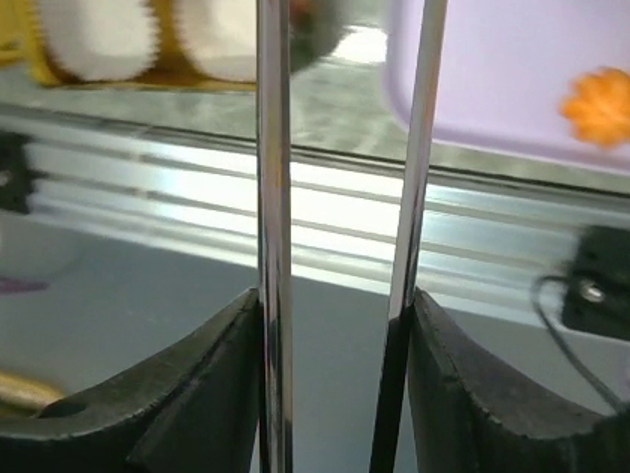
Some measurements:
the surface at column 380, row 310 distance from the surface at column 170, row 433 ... 34 cm
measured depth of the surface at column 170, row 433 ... 8 cm
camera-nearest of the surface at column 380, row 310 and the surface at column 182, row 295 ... the surface at column 380, row 310
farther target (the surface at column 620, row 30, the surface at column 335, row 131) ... the surface at column 335, row 131
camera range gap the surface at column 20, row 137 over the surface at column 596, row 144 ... 16 cm
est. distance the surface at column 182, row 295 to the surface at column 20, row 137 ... 17 cm
